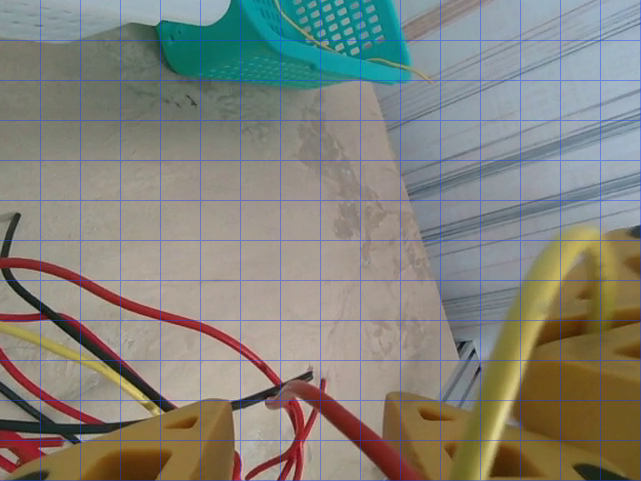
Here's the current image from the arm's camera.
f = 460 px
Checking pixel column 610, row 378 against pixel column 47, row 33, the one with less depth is pixel column 610, row 378.
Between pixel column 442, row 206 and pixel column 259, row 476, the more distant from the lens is pixel column 442, row 206.
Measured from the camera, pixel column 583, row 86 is 59.4 centimeters away.
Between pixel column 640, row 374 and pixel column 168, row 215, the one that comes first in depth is pixel column 640, row 374.
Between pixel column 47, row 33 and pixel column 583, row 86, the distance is 60.0 centimeters.
